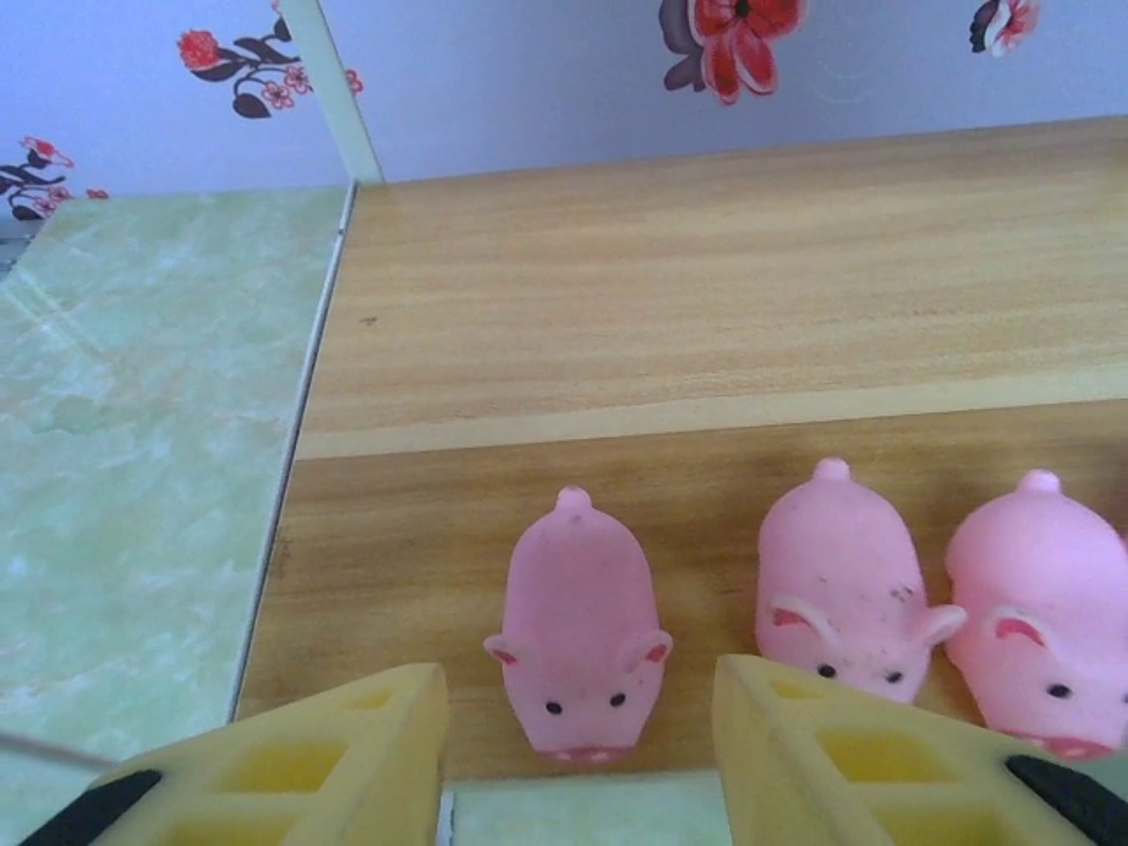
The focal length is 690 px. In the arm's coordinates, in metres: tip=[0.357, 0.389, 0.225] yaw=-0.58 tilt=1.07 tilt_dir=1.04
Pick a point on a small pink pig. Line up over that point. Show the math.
Small pink pig: pixel (582, 647)
Where the gripper would land: (601, 745)
Gap right in the picture ≈ -0.002 m
Gap up in the picture ≈ 0.014 m
Picture right, in the arm's axes = (cos(yaw), sin(yaw)) = (cos(-0.58), sin(-0.58)) = (0.836, -0.548)
Picture up, in the arm's axes = (-sin(yaw), cos(yaw)) = (0.548, 0.836)
Move = gap right × picture right + gap up × picture up = -0.002 × (0.836, -0.548) + 0.014 × (0.548, 0.836) = (0.006, 0.013) m
Goal = tip + move = (0.357, 0.389) + (0.006, 0.013) = (0.363, 0.402) m
Length of the move = √(0.006² + 0.013²) = 0.014 m
Lined up before the move (within 0.02 m)? 0.014 < 0.02, so yes
